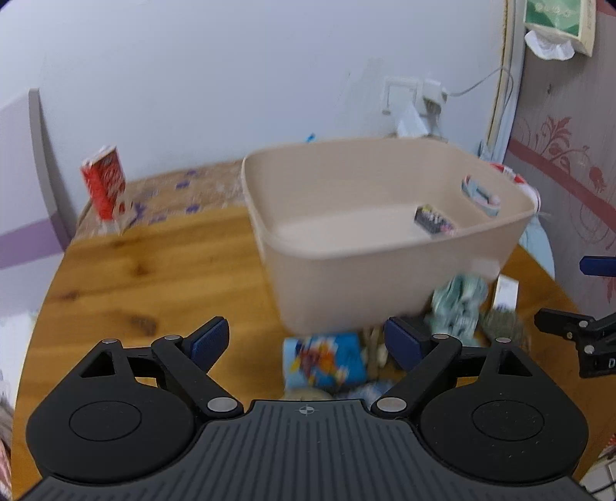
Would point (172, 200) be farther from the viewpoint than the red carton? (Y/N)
Y
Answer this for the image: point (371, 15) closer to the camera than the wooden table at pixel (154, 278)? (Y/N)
N
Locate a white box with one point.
(506, 293)
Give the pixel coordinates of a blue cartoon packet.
(325, 360)
